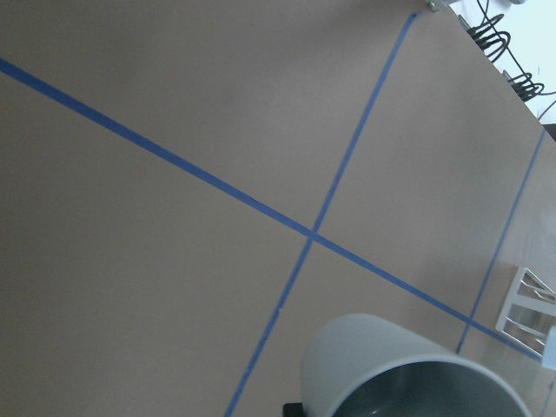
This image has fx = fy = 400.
- Depth estimate for point x=542, y=76, please.
a. 19.5 inches
b. 36.7 inches
c. 69.3 inches
d. 10.3 inches
- b
- Depth estimate for point x=348, y=369, please.
a. 5.6 inches
b. 3.6 inches
- a
- Depth estimate for point x=252, y=390, please.
a. 19.3 inches
b. 66.3 inches
c. 122.9 inches
d. 35.8 inches
- a
- Depth estimate for point x=323, y=285, please.
a. 10.5 inches
b. 29.6 inches
c. 14.8 inches
d. 21.0 inches
- d
- Depth estimate for point x=326, y=365, please.
a. 17.0 inches
b. 10.1 inches
c. 6.0 inches
- c
- Depth estimate for point x=527, y=241, please.
a. 30.7 inches
b. 59.8 inches
- a
- Find the depth of point x=130, y=146.
a. 15.4 inches
b. 7.4 inches
c. 3.6 inches
- a
